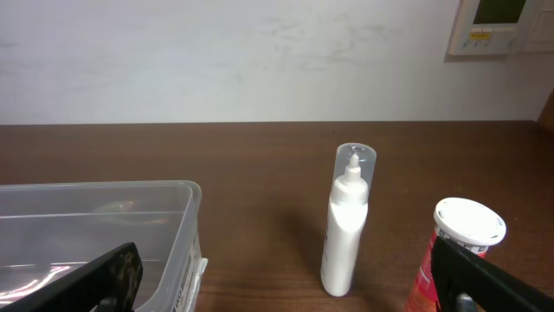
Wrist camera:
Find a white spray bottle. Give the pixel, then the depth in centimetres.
x=348, y=220, 22 centimetres

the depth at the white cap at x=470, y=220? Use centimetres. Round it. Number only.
16

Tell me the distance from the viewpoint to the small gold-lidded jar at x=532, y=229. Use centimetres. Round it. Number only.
No small gold-lidded jar in view

